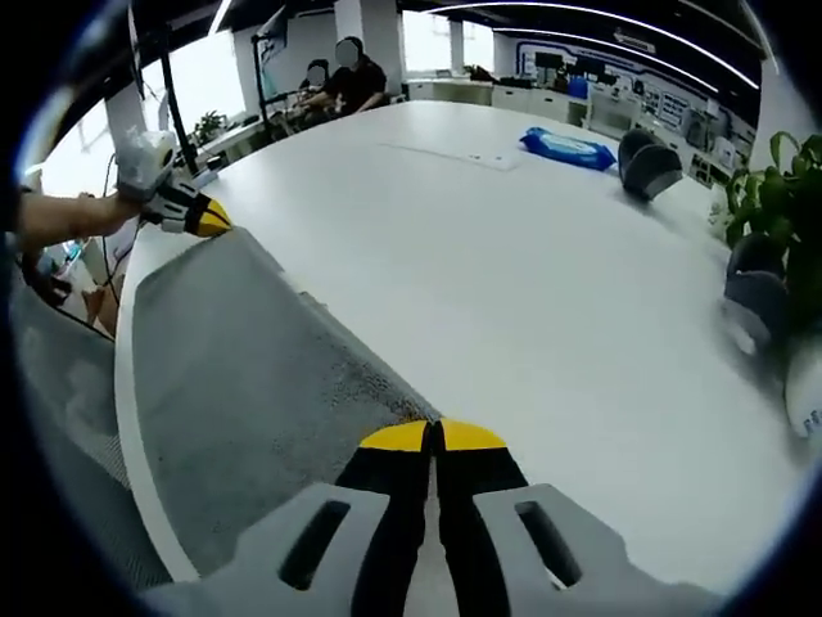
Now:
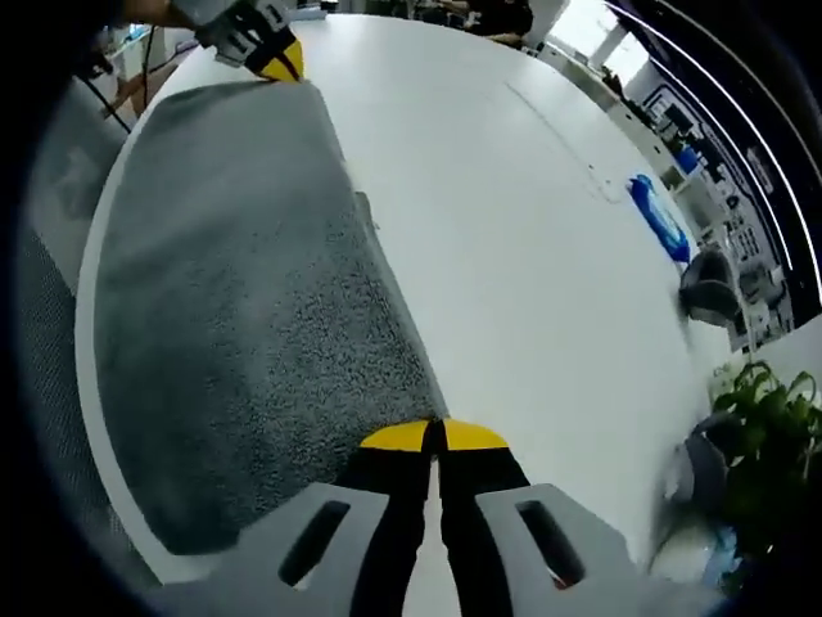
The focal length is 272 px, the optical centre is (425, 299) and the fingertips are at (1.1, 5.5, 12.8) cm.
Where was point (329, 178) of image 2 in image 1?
[275, 291]
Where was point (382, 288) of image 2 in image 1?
[347, 349]
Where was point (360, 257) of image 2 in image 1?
[322, 337]
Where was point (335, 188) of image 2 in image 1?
[283, 298]
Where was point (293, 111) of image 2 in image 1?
[235, 253]
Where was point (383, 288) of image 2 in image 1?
[348, 349]
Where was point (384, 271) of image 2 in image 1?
[343, 335]
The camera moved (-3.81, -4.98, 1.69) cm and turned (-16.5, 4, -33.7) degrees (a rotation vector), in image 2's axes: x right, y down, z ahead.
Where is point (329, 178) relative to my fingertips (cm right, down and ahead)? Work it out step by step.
Same point in image 1: (275, 291)
Lens distortion: large, but it mostly cancels out here
Without the rotation = (275, 291) rotated by (16.5, -4, 33.7) degrees = (292, 109)
Shift in y = 109 - 178 = -69 px
Pixels from centre = 109 - 299 = -190 px
Depth = (focal length × move down - pixels from centre × move ahead) / shift = (272 × (-4.98) - (-190) × 1.69) / (-69) = (-1354.56 - (-321.1)) / (-69) = -1033.46 / (-69) = 15.0 cm
Right of the camera ≈ -6.0 cm
Down from the camera ≈ -7.7 cm
Offset = (right, down, depth) - fingertips = (-6.0, -7.7, 15.0) - (1.1, 5.5, 12.8) = (-7.1, -13.2, 2.2) cm
Would closing now pinch that exact spot? no
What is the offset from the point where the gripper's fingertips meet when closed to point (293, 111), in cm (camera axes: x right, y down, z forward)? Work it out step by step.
Same point in image 1: (235, 253)
Lens distortion: too large to triangulate
Estimated depth ≈ 16.2 cm
Right of the camera ≈ -10.8 cm
Down from the camera ≈ -15.4 cm
Offset = (right, down, depth) - fingertips = (-10.8, -15.4, 16.2) - (1.1, 5.5, 12.8) = (-11.9, -20.9, 3.4) cm
Would closing now pinch that exact spot? no
